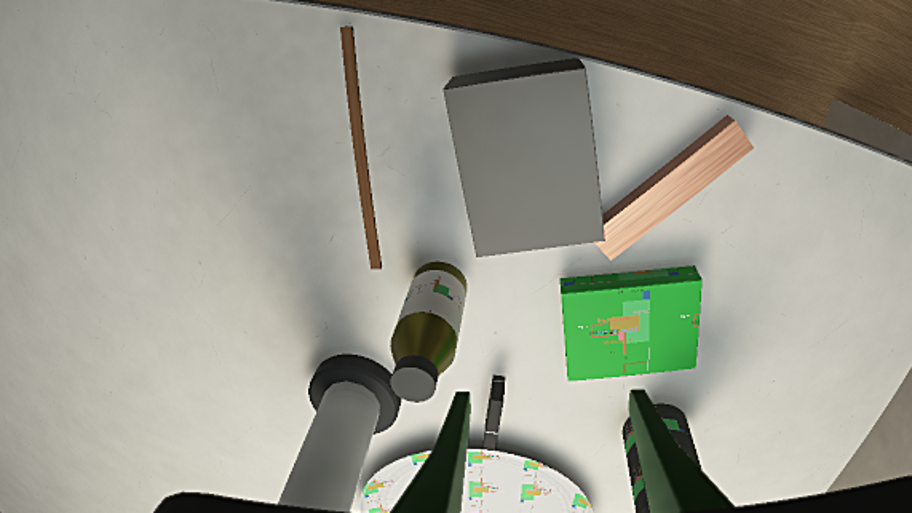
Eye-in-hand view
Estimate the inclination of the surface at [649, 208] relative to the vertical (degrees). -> 90°
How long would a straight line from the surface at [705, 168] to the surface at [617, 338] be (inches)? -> 6.2 inches
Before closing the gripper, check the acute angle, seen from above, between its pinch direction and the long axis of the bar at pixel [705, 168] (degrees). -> 41°
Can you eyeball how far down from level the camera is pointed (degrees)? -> 62°
